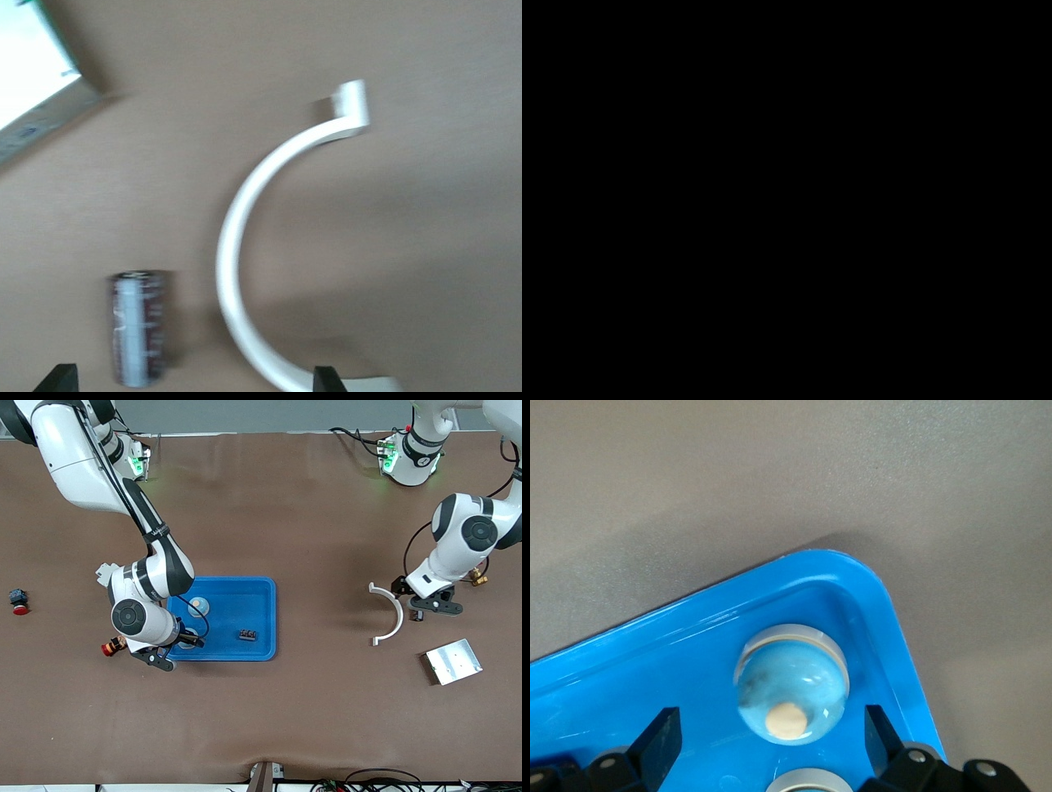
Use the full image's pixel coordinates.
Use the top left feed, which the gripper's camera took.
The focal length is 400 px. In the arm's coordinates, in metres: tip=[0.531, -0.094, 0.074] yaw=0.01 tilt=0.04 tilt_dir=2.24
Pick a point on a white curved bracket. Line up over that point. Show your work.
White curved bracket: pixel (229, 277)
Spot straight below the gripper: (207, 329)
Offset right in the picture ≈ 0.013 m
Offset up in the picture ≈ 0.037 m
Picture right, in the arm's axes = (cos(yaw), sin(yaw)) = (cos(0.01), sin(0.01)) = (1.000, 0.010)
Picture up, in the arm's axes = (-sin(yaw), cos(yaw)) = (-0.010, 1.000)
Move = offset right × picture right + offset up × picture up = 0.013 × (1.000, 0.010) + 0.037 × (-0.010, 1.000) = (0.013, 0.037) m
New position = tip + move = (0.531, -0.094) + (0.013, 0.037) = (0.544, -0.057) m
Distance to move = √(0.013² + 0.037²) = 0.039 m
Lined up before moving (within 0.02 m)? 0.039 ≥ 0.02, so no
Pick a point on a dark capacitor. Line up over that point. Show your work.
Dark capacitor: pixel (140, 328)
Spot straight below the gripper: (207, 329)
Offset right in the picture ≈ -0.035 m
Offset up in the picture ≈ 0.009 m
Picture right, in the arm's axes = (cos(yaw), sin(yaw)) = (cos(0.01), sin(0.01)) = (1.000, 0.010)
Picture up, in the arm's axes = (-sin(yaw), cos(yaw)) = (-0.010, 1.000)
Move = offset right × picture right + offset up × picture up = -0.035 × (1.000, 0.010) + 0.009 × (-0.010, 1.000) = (-0.035, 0.009) m
New position = tip + move = (0.531, -0.094) + (-0.035, 0.009) = (0.496, -0.085) m
Distance to move = √((-0.035)² + 0.009²) = 0.036 m
Lined up before moving (within 0.02 m)? 0.036 ≥ 0.02, so no
